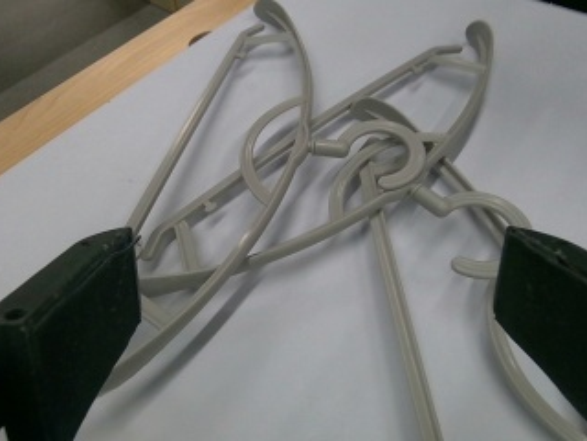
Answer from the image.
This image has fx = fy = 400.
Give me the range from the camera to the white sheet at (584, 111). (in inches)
13.9 in
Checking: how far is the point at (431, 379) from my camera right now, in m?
0.236 m
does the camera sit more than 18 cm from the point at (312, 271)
yes
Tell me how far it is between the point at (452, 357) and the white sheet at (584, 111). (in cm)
25.9 cm
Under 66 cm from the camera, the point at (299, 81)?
yes
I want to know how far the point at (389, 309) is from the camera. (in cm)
25.8 cm
